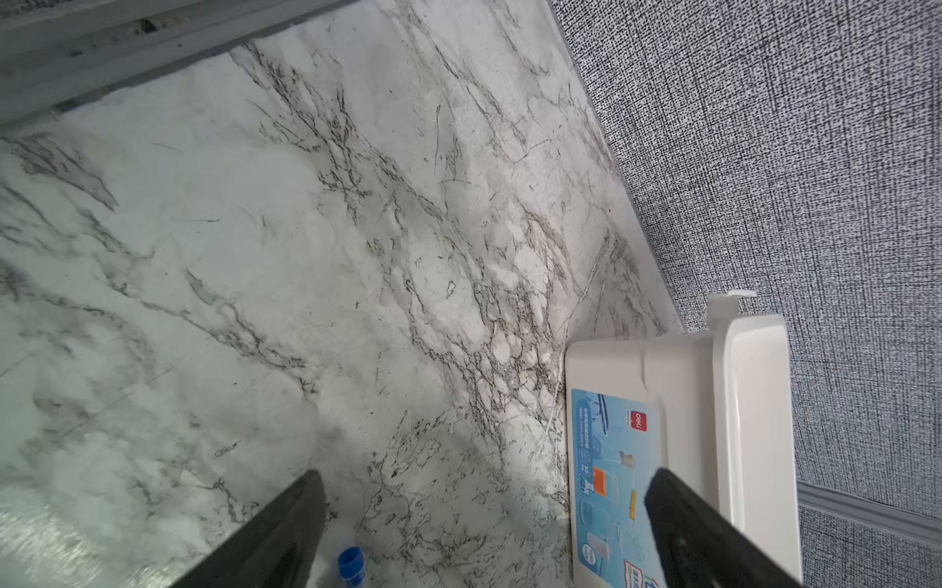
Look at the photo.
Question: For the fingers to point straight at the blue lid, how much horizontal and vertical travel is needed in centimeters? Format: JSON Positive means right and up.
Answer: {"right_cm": -9.1, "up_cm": -16.7}

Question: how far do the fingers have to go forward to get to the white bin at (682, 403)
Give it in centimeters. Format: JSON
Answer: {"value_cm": 14.8}

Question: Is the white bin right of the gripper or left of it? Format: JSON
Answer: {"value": "right"}

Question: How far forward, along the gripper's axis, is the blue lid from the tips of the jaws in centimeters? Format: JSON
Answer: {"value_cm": 6.7}

